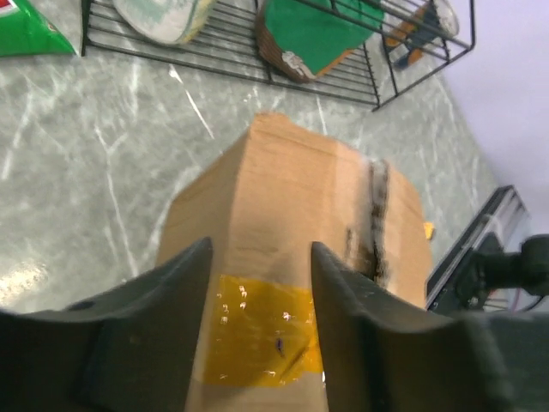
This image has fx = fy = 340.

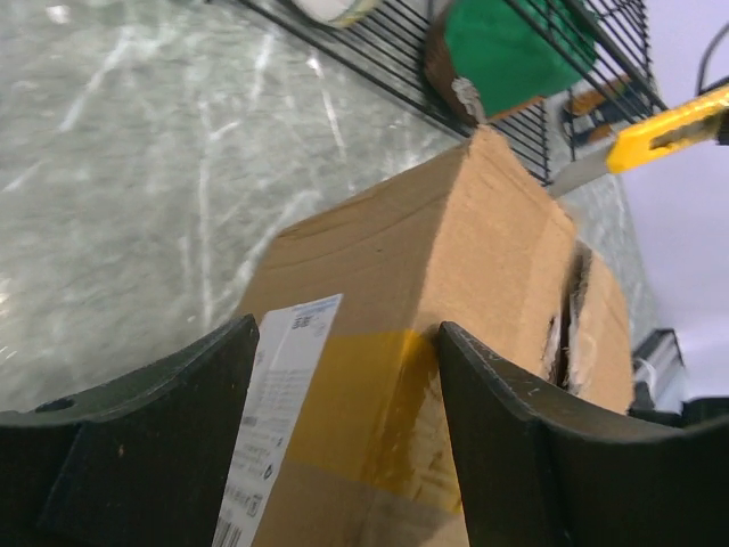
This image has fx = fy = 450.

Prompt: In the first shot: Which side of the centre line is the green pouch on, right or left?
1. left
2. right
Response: 1. left

